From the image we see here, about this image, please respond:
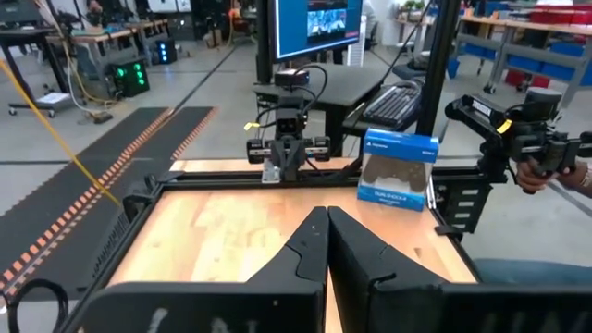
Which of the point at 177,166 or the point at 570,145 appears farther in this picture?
the point at 177,166

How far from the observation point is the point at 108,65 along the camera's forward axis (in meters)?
4.242

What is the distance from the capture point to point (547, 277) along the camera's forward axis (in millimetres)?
664

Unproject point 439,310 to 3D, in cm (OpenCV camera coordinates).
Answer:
(1.7, 1.7, 3.6)

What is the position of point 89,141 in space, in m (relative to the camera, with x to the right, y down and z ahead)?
(-2.179, -0.287, 3.092)

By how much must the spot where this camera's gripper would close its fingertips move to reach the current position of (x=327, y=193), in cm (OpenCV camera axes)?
(7.3, 4.9, 73.7)

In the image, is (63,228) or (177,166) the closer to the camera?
(177,166)

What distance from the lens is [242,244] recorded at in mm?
676

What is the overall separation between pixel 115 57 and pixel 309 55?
4316 mm

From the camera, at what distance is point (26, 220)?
6.652 ft

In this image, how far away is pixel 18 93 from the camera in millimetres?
4285

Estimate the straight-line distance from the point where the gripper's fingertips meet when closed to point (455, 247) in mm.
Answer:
671

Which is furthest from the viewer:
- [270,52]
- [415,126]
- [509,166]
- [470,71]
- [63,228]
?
[470,71]

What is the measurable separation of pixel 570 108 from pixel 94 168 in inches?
212.90

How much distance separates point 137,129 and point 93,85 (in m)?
1.573

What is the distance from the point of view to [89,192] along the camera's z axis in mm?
2326

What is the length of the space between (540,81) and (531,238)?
3.448 metres

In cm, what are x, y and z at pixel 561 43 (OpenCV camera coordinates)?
(322.6, -155.5, 364.8)

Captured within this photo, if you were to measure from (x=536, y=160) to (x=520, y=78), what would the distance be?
4921mm

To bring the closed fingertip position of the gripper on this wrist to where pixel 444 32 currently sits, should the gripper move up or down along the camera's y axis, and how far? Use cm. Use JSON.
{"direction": "up", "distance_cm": 31.8}

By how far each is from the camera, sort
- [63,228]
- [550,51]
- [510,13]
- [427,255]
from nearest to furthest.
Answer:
[427,255] → [63,228] → [550,51] → [510,13]

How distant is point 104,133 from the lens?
3.279m

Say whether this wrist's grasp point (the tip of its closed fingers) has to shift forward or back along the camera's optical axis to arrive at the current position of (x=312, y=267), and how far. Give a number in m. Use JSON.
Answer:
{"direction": "back", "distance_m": 0.047}

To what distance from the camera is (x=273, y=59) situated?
1.083 metres

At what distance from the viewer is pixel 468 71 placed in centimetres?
546.9

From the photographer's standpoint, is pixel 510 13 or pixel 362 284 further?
pixel 510 13

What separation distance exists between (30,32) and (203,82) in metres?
2.232
